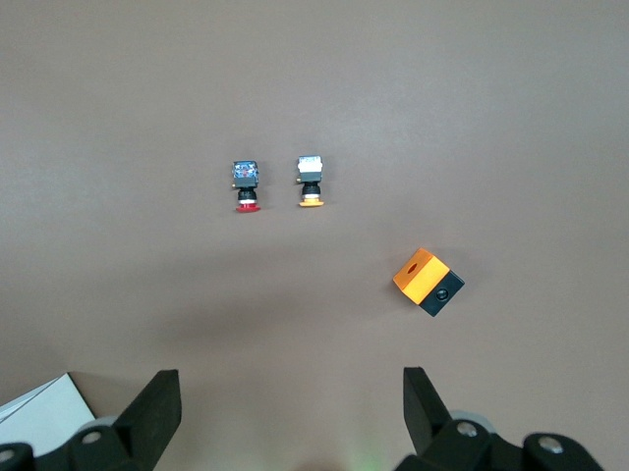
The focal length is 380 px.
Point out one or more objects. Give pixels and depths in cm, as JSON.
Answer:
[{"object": "cabinet", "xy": [44, 402], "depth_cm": 59.0}]

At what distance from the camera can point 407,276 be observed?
0.59 m

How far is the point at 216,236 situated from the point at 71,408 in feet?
1.24

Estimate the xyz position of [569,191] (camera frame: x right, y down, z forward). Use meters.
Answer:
(0.413, -0.074, 0.616)

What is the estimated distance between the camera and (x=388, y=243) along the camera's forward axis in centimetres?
62.9

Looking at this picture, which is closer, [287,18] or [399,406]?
[287,18]

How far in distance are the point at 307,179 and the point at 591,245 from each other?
487 mm

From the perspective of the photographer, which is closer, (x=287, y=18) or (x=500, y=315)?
(x=287, y=18)

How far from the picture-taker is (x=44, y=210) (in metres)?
0.62

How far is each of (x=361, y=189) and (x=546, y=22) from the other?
381 mm

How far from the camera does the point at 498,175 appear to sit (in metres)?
0.61

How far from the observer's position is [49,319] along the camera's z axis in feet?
2.12

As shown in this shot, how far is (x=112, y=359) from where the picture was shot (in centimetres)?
65.8

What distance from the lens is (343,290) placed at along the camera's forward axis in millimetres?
641

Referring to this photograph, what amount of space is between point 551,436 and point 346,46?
1.946ft

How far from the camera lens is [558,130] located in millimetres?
602

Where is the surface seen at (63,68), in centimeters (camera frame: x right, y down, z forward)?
(-39.4, -26.3, 58.5)
